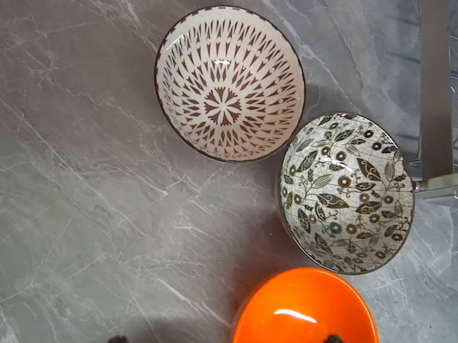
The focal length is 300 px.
grip width for the leaf-patterned bowl located at column 345, row 182 = 4.2 inches
